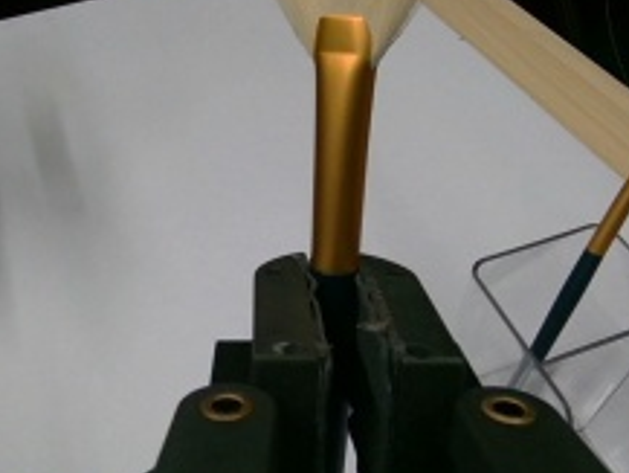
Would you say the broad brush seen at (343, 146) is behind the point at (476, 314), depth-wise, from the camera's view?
No.
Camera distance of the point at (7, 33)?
Approximately 52.4 centimeters.
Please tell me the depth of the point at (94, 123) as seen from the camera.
About 45.0 centimeters.
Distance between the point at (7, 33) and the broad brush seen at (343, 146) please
Straight line: 53.6 centimeters.
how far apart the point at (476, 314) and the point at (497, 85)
Close to 28.3 centimeters.
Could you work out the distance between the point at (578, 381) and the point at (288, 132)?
Around 26.4 centimeters.
